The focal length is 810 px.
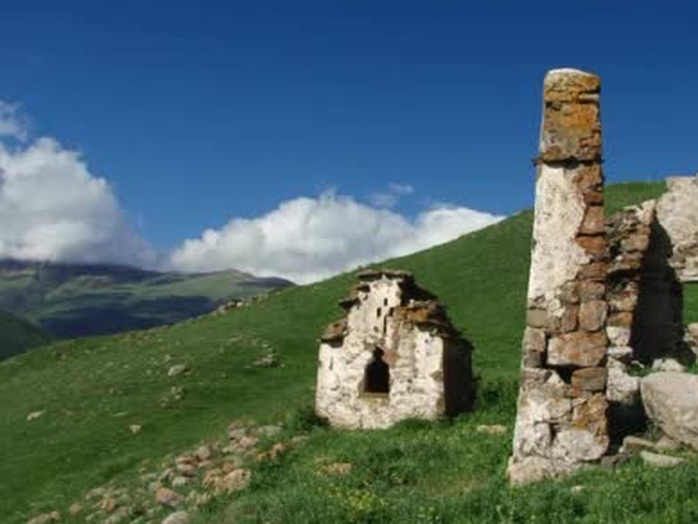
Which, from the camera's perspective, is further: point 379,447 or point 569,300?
point 379,447

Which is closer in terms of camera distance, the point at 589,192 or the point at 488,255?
the point at 589,192

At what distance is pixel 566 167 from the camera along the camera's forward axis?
44.3 feet

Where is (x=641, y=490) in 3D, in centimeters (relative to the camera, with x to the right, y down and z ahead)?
(341, 267, 924)

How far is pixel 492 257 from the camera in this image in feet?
165

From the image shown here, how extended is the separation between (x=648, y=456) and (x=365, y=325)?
1144cm

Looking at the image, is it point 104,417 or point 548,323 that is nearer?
point 548,323

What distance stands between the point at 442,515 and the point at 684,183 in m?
14.4

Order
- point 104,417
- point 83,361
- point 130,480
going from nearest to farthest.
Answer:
point 130,480 → point 104,417 → point 83,361

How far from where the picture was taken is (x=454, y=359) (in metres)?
21.8

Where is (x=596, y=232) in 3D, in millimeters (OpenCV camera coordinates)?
(4151, -496, 13300)

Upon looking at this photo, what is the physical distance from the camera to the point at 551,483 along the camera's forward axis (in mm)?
11045

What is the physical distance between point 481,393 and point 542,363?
9208 millimetres

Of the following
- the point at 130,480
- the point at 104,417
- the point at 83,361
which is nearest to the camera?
the point at 130,480

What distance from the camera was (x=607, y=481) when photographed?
10.5 m

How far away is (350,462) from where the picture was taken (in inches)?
618

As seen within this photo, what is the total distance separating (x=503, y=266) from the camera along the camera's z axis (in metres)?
48.2

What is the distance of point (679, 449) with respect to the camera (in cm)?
1237

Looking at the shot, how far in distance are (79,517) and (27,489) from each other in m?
5.74

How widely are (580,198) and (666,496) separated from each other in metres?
5.86

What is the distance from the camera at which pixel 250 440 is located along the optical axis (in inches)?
826

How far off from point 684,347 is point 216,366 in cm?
2008

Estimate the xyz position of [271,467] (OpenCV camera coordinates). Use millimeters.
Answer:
(-1607, 4311, 17094)
